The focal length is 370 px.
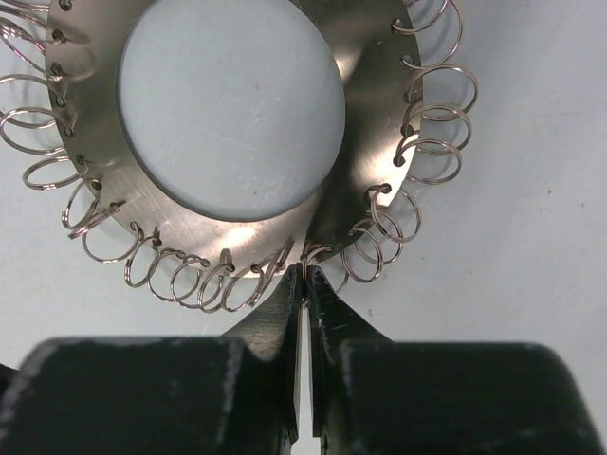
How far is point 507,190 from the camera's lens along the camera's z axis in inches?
5.72

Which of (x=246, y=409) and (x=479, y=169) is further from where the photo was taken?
(x=479, y=169)

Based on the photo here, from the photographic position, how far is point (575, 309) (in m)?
0.164

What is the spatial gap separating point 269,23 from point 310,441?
0.207 meters

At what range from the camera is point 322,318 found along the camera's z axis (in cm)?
9.0

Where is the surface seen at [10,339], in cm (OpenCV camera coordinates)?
(-16.1, 6.0, 19.9)

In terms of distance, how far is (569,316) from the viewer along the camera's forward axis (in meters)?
0.165

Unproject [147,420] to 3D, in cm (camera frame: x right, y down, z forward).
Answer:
(-1.3, 1.6, 3.0)

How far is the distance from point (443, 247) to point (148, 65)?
0.451ft

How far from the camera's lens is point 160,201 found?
0.154 metres

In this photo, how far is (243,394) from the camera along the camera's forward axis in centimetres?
3.6

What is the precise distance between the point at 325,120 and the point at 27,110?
115mm

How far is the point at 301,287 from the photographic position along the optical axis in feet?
0.392

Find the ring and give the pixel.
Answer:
[360,142]

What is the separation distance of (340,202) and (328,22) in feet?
0.205

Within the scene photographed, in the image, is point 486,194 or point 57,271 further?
point 57,271

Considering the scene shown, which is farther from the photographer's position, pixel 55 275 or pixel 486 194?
pixel 55 275

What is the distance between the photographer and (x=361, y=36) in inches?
4.79
